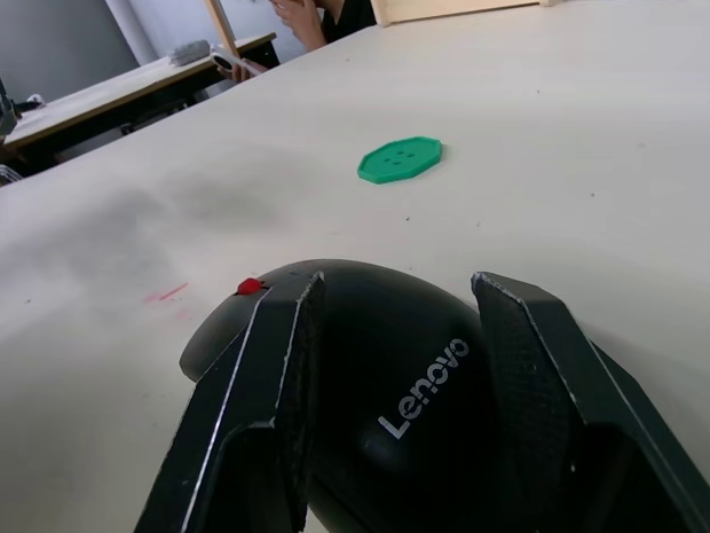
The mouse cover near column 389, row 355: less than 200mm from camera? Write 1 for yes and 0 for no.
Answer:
1
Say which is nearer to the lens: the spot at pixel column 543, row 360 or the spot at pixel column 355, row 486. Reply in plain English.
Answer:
Pretty sure it's the spot at pixel column 543, row 360.
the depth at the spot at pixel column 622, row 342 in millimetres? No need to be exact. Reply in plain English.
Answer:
About 120mm from the camera.
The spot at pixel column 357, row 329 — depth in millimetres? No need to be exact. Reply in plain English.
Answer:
It's about 100mm away.
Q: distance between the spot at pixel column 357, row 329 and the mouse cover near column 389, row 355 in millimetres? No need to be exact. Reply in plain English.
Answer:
It comes to 10mm.
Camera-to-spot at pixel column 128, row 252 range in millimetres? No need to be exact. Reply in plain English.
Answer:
Close to 284mm.
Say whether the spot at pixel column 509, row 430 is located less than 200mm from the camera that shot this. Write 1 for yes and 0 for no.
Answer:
1
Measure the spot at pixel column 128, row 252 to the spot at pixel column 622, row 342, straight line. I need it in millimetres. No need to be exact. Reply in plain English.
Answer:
That's roughly 272mm.
